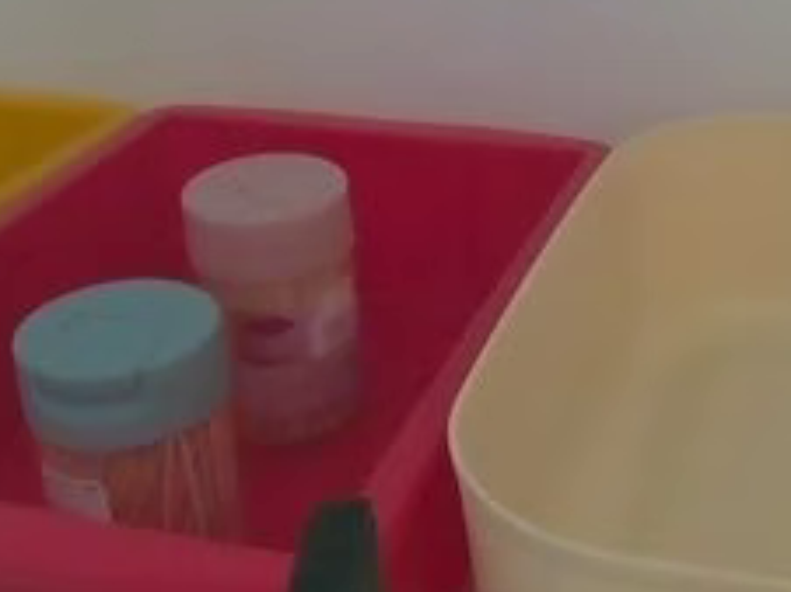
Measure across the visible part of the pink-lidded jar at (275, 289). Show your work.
Physical size: about 8.9 cm
Endpoints: (261, 155), (292, 440)
Size in pixels = sqrt((292 - 261)^2 + (440 - 155)^2) = 287 px
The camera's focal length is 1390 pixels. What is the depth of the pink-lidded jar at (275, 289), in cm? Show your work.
Distance = focal length * physical size / size in pixels = 1390 * 8.9 / 287 = 43.1 cm
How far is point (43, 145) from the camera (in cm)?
52.1
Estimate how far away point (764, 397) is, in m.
0.467
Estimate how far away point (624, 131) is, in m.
0.547
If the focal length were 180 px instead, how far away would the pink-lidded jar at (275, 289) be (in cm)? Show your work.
Distance = focal length * physical size / size in pixels = 180 * 8.9 / 287 = 5.6 cm
